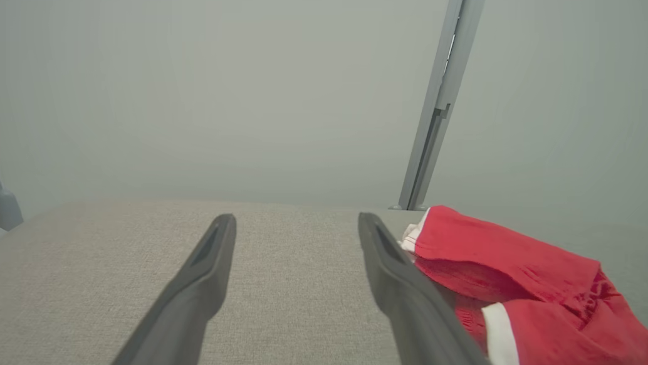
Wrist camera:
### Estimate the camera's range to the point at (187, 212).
Somewhere near 0.416 m.

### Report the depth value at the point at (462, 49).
Its depth is about 0.698 m.

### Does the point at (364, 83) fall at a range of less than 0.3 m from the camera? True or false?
false

